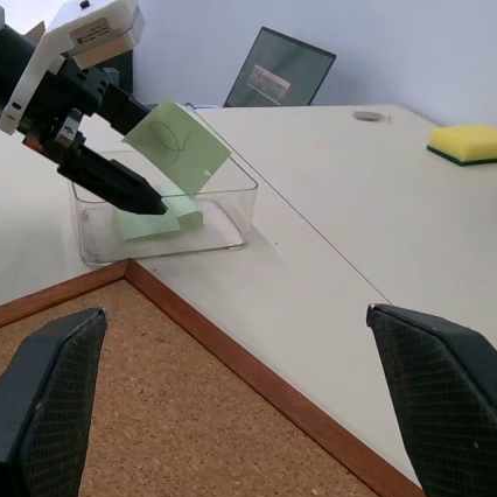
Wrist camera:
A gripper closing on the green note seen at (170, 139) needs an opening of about 4.5 cm.
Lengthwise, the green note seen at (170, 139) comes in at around 6.5 cm.
